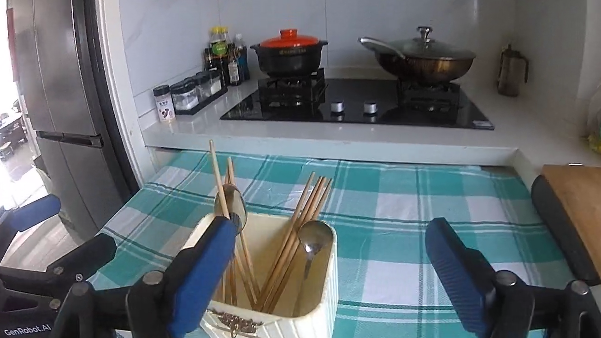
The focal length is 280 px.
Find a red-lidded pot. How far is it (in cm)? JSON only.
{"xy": [291, 53], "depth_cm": 80.8}
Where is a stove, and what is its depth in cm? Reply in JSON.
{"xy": [320, 99], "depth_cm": 88.1}
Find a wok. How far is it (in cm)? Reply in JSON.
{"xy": [422, 59], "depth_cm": 68.4}
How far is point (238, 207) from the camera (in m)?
0.302
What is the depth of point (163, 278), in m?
0.071
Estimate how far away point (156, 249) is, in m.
0.407
